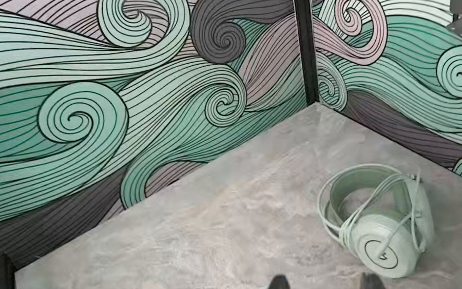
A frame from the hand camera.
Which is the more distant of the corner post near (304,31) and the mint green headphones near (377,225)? It would be the corner post.
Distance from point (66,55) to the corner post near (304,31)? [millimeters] Best guess: 535 millimeters.
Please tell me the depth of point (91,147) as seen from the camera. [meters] Its depth is about 0.796 meters.
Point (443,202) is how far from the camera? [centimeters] Around 59.1 centimeters.
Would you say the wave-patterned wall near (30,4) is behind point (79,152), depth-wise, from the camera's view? no
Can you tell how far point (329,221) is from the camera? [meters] Somewhere near 0.627 meters.
